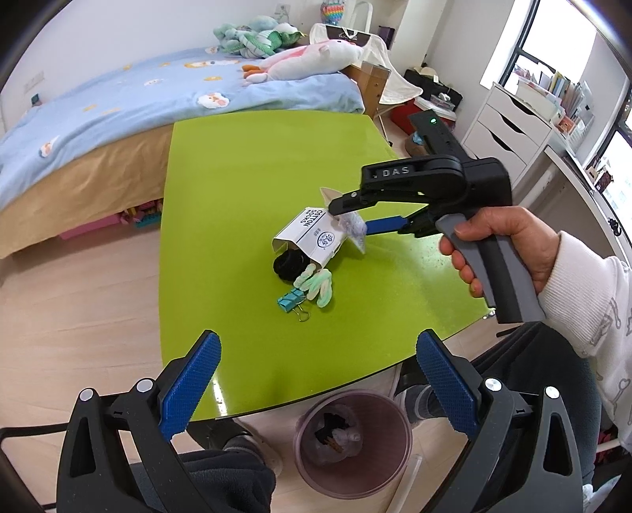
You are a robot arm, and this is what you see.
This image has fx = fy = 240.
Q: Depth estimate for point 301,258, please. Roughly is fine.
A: Close to 25 cm.
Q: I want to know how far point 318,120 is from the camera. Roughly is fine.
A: It's 50 cm away.
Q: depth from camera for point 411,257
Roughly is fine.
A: About 32 cm.
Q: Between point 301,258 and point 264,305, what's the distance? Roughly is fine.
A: The distance is about 6 cm.
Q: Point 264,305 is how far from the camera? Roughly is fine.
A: Approximately 24 cm.
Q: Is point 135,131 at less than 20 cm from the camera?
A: No.
